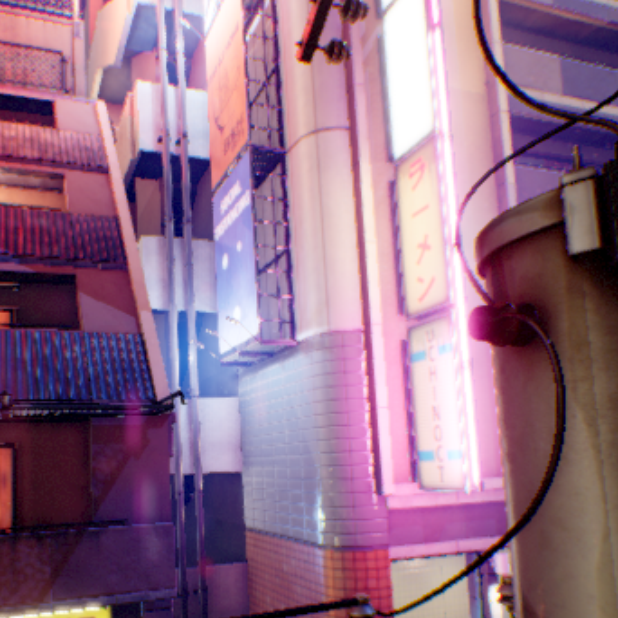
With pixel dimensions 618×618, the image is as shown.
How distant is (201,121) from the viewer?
1809 centimetres

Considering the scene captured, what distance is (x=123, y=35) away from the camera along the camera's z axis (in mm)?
19262

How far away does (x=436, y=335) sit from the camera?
39.4 ft

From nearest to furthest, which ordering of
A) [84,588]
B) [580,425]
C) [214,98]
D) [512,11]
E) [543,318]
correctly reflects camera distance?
1. [580,425]
2. [543,318]
3. [84,588]
4. [214,98]
5. [512,11]

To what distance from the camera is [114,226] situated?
42.2ft

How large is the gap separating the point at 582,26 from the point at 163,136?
1224 centimetres

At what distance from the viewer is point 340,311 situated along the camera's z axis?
1273 centimetres

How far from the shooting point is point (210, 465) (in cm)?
1540

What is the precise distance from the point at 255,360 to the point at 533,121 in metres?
9.77

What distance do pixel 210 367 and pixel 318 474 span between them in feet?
24.7

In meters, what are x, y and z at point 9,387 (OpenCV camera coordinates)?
(-4.80, 1.23, 8.58)

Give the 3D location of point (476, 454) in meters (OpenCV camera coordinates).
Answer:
(3.05, 2.77, 11.17)

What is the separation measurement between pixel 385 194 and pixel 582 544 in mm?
12524

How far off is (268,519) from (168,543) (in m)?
5.64

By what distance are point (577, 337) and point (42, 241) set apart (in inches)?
456

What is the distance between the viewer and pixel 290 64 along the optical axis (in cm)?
1466

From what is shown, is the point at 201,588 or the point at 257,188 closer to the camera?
the point at 201,588

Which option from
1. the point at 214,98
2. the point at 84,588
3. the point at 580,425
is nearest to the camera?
the point at 580,425

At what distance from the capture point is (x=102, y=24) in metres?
23.3

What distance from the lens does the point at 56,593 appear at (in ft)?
25.6

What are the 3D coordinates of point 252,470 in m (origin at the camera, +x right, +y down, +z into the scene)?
(-1.54, 4.40, 15.20)

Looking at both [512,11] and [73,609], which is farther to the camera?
[512,11]

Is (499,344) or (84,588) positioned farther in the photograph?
(84,588)
